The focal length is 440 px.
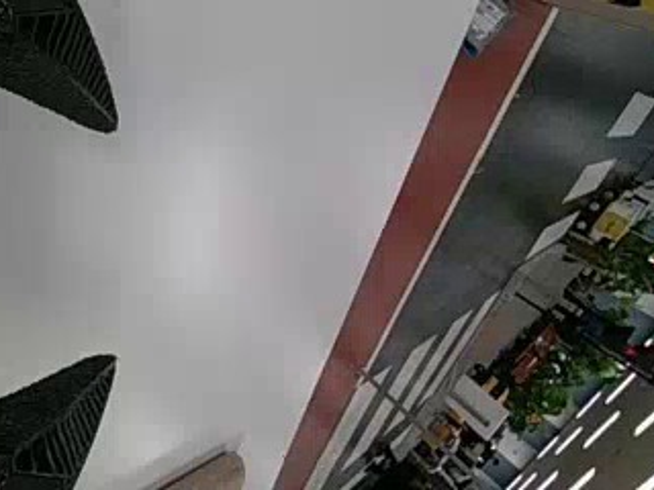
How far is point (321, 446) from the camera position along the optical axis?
4.169 m

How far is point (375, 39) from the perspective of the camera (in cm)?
31.3

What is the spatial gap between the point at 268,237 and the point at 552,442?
11818 millimetres

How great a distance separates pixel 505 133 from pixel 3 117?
10.609 ft

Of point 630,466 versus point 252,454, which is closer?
point 252,454

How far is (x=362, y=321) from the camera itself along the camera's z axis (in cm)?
308.0

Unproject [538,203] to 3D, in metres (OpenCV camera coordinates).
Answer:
(2.260, -0.451, 4.926)

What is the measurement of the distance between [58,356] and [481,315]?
20.710 feet

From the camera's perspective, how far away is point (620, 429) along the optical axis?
784.6 centimetres

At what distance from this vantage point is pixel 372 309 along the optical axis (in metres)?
3.072

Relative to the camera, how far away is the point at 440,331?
500.8 centimetres

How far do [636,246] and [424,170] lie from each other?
7.664 metres

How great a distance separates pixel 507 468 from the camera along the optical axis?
1012.6 centimetres

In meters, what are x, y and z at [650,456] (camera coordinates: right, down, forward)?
(4.334, 2.847, 6.271)

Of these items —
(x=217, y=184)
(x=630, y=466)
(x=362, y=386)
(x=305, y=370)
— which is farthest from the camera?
(x=630, y=466)

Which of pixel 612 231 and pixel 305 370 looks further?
pixel 612 231

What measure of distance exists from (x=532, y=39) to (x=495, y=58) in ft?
1.193

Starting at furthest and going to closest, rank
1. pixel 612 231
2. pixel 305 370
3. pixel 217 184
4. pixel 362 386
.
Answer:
pixel 612 231, pixel 362 386, pixel 305 370, pixel 217 184

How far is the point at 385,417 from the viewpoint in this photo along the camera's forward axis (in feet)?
17.874

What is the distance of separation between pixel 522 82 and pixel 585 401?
9.844 metres

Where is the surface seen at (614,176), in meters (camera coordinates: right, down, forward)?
(4.782, -1.148, 7.738)

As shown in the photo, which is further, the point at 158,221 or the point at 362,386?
the point at 362,386

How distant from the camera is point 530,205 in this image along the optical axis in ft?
15.455
